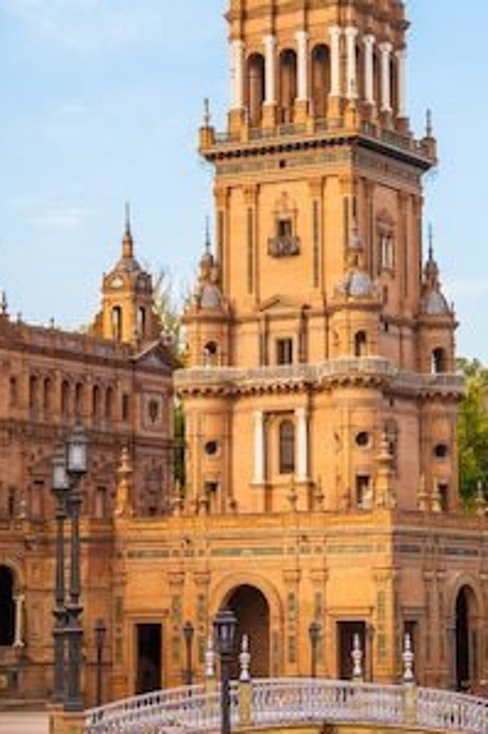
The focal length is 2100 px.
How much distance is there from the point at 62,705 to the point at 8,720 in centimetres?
2912

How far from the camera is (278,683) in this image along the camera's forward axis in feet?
161

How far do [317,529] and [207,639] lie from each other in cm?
595

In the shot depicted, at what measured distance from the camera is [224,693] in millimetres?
36981

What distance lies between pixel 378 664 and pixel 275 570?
5.63 m

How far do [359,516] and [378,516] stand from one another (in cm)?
86

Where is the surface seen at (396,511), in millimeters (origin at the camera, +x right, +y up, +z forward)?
(5557, -5276, 77067)

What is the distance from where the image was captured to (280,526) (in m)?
79.3

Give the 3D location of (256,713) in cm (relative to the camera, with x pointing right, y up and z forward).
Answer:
(29, -786, 4850)

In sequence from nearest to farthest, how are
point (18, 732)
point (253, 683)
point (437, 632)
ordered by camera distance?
point (253, 683), point (18, 732), point (437, 632)

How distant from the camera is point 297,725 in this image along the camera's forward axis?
48.4 metres

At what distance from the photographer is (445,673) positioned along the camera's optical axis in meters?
79.7

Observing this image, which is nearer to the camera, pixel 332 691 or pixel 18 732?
pixel 332 691

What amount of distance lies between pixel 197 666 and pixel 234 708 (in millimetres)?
32274

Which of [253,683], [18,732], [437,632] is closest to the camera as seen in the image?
[253,683]

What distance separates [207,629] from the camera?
7958 centimetres

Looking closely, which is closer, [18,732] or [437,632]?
[18,732]

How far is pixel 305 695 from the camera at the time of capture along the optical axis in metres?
50.3

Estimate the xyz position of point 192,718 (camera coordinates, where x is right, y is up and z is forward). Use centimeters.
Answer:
(-109, -744, 4534)

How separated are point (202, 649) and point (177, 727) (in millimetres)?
35899

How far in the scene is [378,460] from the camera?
3091 inches

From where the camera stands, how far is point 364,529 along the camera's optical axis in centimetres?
7733
